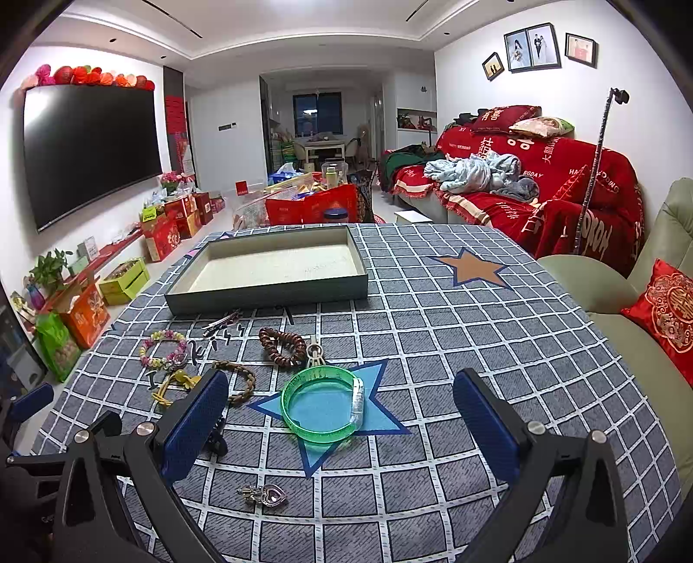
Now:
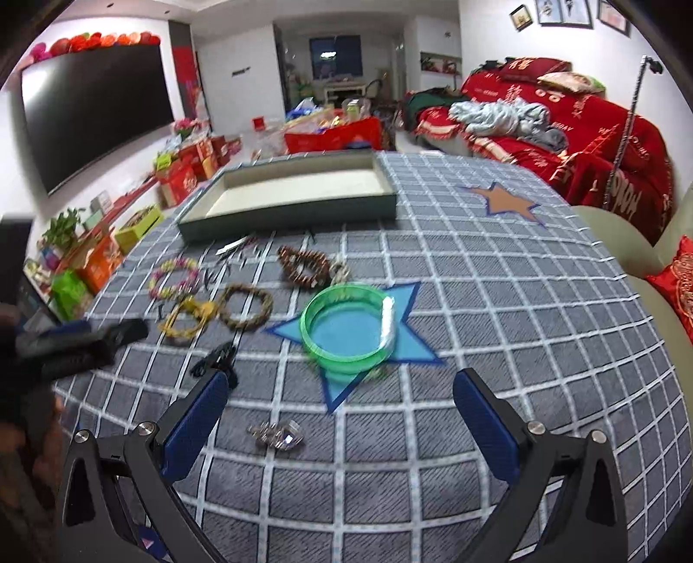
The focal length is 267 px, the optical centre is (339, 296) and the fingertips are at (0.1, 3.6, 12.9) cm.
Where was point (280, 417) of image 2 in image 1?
[265, 480]
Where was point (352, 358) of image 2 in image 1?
[326, 431]
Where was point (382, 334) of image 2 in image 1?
[352, 411]
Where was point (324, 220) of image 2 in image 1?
[301, 300]
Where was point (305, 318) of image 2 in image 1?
[285, 396]
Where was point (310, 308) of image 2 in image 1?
[289, 386]
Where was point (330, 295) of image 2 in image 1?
[306, 375]
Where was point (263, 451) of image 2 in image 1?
[252, 509]
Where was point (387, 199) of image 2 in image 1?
[359, 279]
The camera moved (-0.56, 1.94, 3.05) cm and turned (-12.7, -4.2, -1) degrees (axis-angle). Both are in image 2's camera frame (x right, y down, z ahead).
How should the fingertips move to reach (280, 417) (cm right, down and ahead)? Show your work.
In image 1: (265, 480)
Lens distortion: too large to triangulate
Depth by eye ≈ 15.9 cm
Right of the camera ≈ -3.9 cm
Down from the camera ≈ 7.9 cm
Offset = (right, down, depth) - fingertips = (-3.9, 7.9, 15.9) - (0.1, 3.6, 12.9) = (-4.0, 4.3, 3.0) cm
Is that point where the fingertips would close? no
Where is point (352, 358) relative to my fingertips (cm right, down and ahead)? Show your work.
In image 1: (326, 431)
Lens distortion: small
Corrected for the turn = (326, 431) rotated by (12.7, 4.2, 1) degrees = (344, 363)
Disparity in x = 344 - 352 = -8 px, too small to triangulate
Depth by eye ≈ 17.4 cm
Right of the camera ≈ 0.9 cm
Down from the camera ≈ 4.2 cm
Offset = (right, down, depth) - fingertips = (0.9, 4.2, 17.4) - (0.1, 3.6, 12.9) = (0.8, 0.6, 4.5) cm
Is that point where the fingertips would close? no
